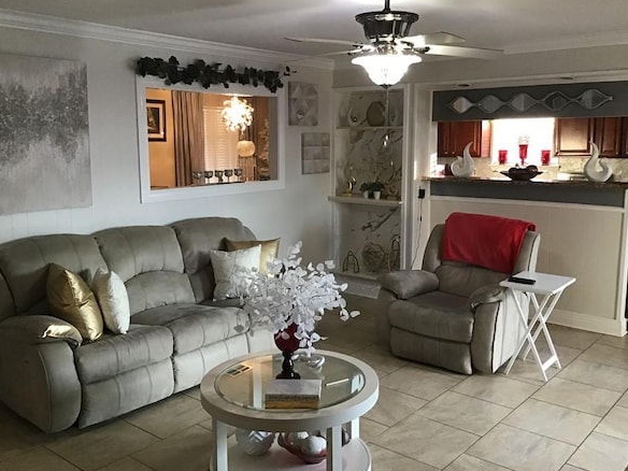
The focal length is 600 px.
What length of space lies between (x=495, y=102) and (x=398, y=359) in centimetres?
248

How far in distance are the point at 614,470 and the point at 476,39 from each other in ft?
10.3

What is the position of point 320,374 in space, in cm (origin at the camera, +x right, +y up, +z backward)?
(4, -70, -303)

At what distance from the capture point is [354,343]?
15.9 feet

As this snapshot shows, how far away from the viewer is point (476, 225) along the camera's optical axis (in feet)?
15.5

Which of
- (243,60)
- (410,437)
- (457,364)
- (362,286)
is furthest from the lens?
(362,286)

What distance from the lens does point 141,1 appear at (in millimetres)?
3434

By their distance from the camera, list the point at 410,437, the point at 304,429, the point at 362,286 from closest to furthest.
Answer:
1. the point at 304,429
2. the point at 410,437
3. the point at 362,286

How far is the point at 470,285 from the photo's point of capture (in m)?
4.67

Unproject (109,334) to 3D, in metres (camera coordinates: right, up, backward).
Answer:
(-1.22, -0.59, -3.62)

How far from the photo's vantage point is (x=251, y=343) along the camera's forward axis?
14.0 ft

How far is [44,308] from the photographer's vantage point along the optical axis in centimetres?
371

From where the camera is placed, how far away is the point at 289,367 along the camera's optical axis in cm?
296

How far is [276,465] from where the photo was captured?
9.54 feet

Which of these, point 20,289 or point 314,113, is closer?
point 20,289

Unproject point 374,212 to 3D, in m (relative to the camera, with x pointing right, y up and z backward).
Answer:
(0.64, 0.24, -6.32)

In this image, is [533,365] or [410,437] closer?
[410,437]

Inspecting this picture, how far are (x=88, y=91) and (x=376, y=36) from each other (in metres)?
2.18

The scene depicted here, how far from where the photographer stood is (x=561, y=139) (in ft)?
22.8

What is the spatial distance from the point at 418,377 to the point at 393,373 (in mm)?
186

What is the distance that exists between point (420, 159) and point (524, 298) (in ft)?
6.22

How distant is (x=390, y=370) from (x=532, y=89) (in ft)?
8.90

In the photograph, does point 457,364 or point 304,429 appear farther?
point 457,364
